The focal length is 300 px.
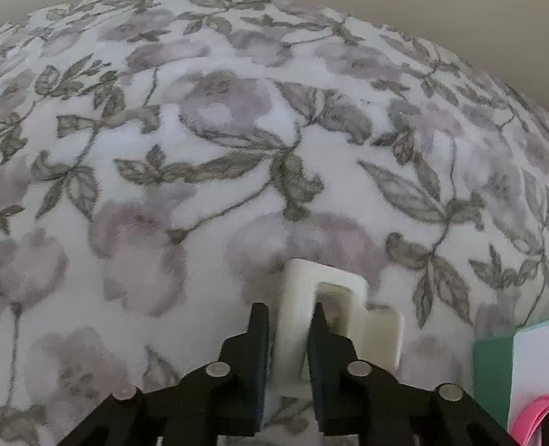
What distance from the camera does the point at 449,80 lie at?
0.240 m

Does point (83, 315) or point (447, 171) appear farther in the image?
point (447, 171)

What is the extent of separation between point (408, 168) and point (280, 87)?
9.6 cm

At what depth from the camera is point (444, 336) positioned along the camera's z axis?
135 mm

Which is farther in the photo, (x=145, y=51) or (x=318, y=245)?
(x=145, y=51)

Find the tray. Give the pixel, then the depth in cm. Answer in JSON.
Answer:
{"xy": [493, 369], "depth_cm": 11.1}

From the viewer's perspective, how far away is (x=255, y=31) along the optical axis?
0.226 meters

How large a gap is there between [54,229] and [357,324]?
0.159m

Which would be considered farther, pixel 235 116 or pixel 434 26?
pixel 434 26

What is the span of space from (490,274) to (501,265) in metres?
0.014

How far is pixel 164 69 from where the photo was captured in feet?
0.626

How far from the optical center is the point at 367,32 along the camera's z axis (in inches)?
9.96

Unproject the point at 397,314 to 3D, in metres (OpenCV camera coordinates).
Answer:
(0.052, 0.038, 0.116)

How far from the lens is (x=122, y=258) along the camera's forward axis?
0.435 ft

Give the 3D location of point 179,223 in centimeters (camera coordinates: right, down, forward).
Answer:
(-4.7, 0.0, 14.4)

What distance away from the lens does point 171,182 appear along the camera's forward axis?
0.153 meters

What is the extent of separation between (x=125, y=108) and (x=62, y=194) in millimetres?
70

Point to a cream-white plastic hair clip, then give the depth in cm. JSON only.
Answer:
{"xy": [292, 323], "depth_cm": 10.6}

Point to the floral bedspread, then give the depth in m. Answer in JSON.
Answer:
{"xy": [186, 153], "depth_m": 0.161}

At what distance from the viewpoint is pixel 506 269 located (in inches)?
6.17
